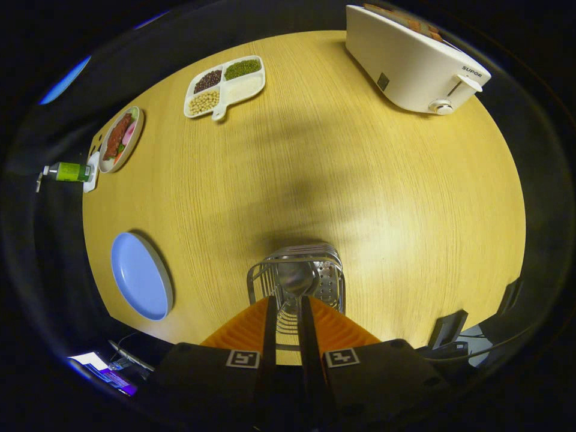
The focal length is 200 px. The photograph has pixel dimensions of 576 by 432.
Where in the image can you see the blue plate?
(140, 275)

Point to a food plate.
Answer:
[120,138]

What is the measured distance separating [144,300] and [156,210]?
0.773ft

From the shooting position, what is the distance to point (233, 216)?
0.846 ft

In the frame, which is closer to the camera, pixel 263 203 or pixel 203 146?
pixel 263 203

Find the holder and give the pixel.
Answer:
(297, 271)

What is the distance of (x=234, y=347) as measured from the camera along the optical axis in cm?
7.2

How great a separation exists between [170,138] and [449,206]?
0.467 meters

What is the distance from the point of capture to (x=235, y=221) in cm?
25.7

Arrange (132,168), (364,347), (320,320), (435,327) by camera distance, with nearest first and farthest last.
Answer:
1. (364,347)
2. (320,320)
3. (435,327)
4. (132,168)

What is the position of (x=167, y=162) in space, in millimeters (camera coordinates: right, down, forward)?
(-216, -112, 296)

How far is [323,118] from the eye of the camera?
0.749 ft

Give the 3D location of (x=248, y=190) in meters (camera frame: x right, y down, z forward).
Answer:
(-0.052, -0.039, 0.253)

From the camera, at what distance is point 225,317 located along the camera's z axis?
26.2 cm

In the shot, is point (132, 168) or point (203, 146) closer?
point (203, 146)

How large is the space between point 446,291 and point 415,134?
0.800 feet

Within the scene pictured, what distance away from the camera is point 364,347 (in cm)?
6.3

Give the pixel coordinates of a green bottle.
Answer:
[67,172]

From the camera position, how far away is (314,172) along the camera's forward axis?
231 millimetres

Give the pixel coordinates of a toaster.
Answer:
(410, 60)

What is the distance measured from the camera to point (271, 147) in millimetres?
246

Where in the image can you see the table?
(392, 198)

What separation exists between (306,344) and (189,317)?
0.316 metres
